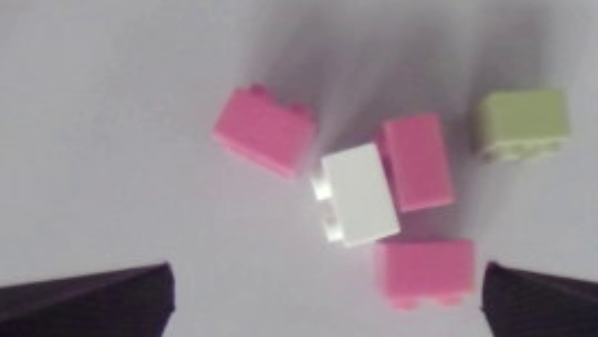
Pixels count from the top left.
Between pixel [160, 278] and the white brick at [359, 191], the nearer to the camera turns out to be pixel [160, 278].
Taking depth into account, pixel [408, 89] and the green brick at [523, 120] are 2 in apart.
Pixel [439, 249] sits 7 in from the camera.
Along the camera's viewing axis, the green brick at [523, 120] is 7 in out.
In this image, the depth of pixel [408, 89] is roughly 8 in.
